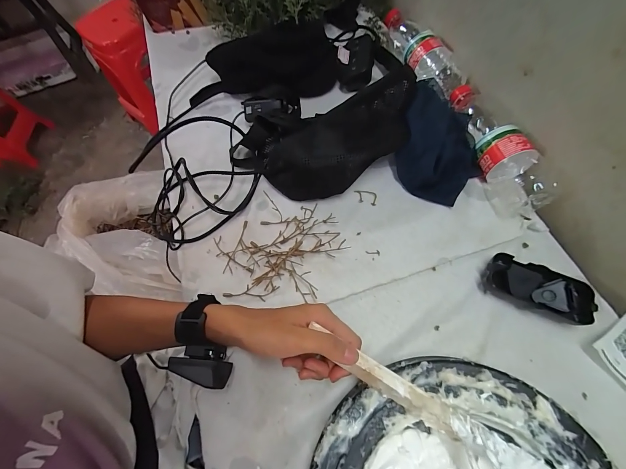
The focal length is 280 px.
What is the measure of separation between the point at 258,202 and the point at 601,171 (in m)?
0.425

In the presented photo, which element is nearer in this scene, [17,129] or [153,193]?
[153,193]

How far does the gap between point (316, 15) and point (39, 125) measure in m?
1.976

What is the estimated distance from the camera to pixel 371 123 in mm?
406

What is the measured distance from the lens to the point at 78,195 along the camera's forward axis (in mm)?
760

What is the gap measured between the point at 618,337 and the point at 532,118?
282 mm

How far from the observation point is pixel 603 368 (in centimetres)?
30.4

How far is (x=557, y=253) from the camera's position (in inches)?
14.60

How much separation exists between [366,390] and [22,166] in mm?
2027

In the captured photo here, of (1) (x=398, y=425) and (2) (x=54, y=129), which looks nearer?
(1) (x=398, y=425)

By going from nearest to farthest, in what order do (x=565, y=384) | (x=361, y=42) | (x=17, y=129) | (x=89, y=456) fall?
(x=89, y=456) → (x=565, y=384) → (x=361, y=42) → (x=17, y=129)

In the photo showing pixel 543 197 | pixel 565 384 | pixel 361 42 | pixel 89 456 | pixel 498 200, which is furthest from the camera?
pixel 361 42

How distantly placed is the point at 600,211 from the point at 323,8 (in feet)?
1.862

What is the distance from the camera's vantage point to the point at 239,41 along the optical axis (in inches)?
18.12

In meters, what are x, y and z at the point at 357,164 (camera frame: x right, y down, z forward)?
(0.059, -0.094, 0.383)

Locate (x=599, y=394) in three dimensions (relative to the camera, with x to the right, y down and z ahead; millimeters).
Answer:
(299, 167, 299)

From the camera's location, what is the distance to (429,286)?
0.363m

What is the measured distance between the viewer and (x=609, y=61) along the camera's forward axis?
0.285 m

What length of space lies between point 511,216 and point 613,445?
25.6 cm

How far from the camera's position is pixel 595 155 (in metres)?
0.322

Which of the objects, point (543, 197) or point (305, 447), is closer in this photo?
point (305, 447)

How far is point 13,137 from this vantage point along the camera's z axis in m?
1.560

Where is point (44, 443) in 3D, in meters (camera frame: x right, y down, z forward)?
(-0.203, 0.159, 0.215)
